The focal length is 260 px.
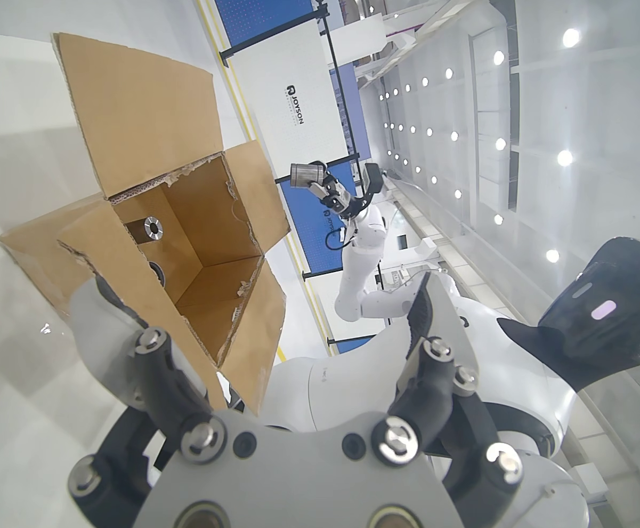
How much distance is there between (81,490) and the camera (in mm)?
52

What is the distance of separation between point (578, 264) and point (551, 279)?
57.7 cm

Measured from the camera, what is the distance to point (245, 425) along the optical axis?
5.9cm

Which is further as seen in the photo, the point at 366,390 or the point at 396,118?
the point at 396,118

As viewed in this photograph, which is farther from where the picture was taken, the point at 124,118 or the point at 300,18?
the point at 300,18

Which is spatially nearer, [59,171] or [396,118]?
[59,171]

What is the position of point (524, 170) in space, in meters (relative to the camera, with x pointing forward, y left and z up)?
(4.609, -3.639, 1.666)

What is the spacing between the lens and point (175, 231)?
509mm

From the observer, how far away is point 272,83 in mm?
2640

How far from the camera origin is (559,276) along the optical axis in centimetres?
442.1

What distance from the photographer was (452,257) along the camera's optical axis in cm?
636.0

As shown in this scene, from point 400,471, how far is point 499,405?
1.412 ft

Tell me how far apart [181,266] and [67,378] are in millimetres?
280

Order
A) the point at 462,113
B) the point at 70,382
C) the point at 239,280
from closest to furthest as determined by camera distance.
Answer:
the point at 70,382 → the point at 239,280 → the point at 462,113

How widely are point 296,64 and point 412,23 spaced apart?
12.242 ft

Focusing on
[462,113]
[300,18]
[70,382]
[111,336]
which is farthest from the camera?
[462,113]

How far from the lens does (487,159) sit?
5243mm

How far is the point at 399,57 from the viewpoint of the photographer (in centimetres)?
571.0

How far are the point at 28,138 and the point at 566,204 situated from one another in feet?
18.890

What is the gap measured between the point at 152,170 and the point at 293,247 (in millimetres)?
3468

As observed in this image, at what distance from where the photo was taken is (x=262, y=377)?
16.50 inches

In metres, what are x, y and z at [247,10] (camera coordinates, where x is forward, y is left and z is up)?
(2.317, 0.698, 2.485)

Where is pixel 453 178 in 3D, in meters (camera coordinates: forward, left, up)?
(6.253, -3.204, 2.037)
